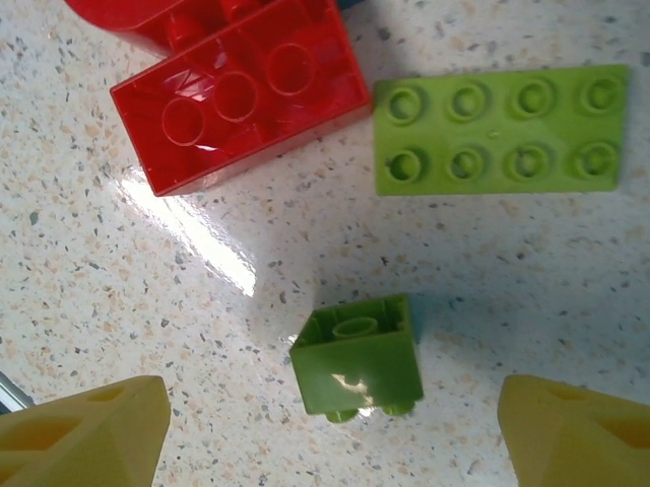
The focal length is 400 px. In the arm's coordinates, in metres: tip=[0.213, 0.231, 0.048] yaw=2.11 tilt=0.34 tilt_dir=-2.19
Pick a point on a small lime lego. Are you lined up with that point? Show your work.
Small lime lego: at (358, 355)
Where the gripper would land: (336, 378)
Offset right in the picture: about 0.006 m
Offset up in the picture: about 0.007 m
Picture right, in the arm's axes = (cos(yaw), sin(yaw)) = (cos(2.11), sin(2.11)) = (-0.513, 0.858)
Picture up, in the arm's axes = (-sin(yaw), cos(yaw)) = (-0.858, -0.513)
Move = offset right * picture right + offset up * picture up = 0.006 * (-0.513, 0.858) + 0.007 * (-0.858, -0.513) = (-0.009, 0.002) m
Target = tip + move = (0.213, 0.231) + (-0.009, 0.002) = (0.204, 0.233) m
Distance to move = sqrt((-0.009)^2 + 0.002^2) = 0.009 m
Lined up (within 0.02 m)? 0.009 < 0.02, so yes
